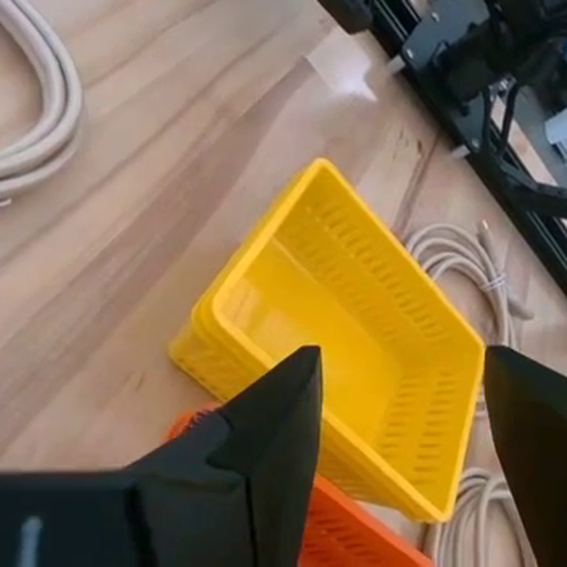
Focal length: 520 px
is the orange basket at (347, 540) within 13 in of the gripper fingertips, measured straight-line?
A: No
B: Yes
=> B: Yes
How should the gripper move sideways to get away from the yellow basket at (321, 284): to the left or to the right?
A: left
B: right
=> B: right
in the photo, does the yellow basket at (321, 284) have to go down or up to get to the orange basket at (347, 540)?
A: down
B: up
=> A: down
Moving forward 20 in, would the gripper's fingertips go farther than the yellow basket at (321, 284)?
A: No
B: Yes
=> B: Yes
